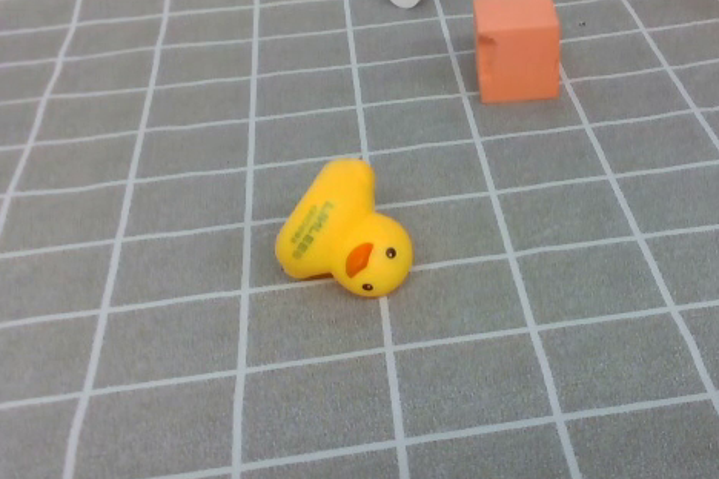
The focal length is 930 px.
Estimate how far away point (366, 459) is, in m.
0.280
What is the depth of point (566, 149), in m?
0.401
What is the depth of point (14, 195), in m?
0.396
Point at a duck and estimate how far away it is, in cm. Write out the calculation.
Position in the image: (334, 235)
Edge pixels: (299, 200), (407, 273)
Span in the image = √((407 − 299)² + (273 − 200)²) = 130 px
Physical span ≈ 4.5 cm
Depth = focal length × physical span ÷ span in the image = 930 × 4.5 ÷ 130 = 32.2 cm
